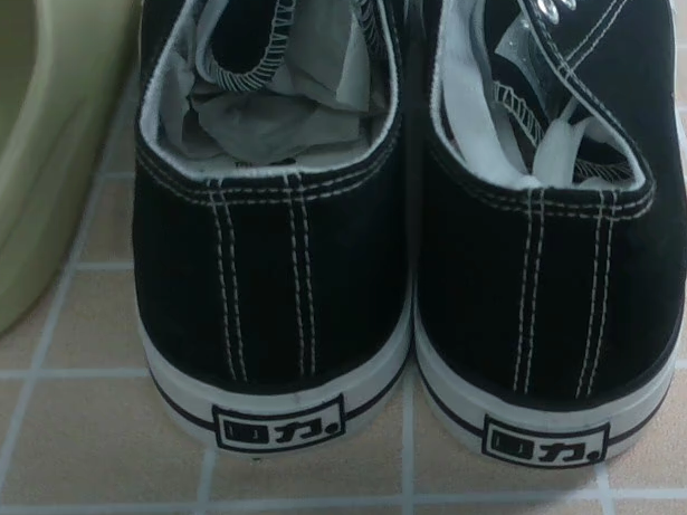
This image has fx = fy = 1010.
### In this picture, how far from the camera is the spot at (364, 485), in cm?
The camera sees the spot at (364, 485) at a depth of 25.1 centimeters.

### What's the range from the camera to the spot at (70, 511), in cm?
The spot at (70, 511) lies at roughly 25.1 centimeters from the camera.

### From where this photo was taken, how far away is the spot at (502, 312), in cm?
The z-distance from the camera to the spot at (502, 312) is 21.4 centimeters.

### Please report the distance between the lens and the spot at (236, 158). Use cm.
The distance between the lens and the spot at (236, 158) is 27.3 centimeters.

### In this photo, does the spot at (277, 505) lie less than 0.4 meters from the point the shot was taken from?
yes

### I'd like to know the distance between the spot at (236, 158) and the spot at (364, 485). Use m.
In the real scene, the spot at (236, 158) and the spot at (364, 485) are separated by 0.091 meters, point to point.

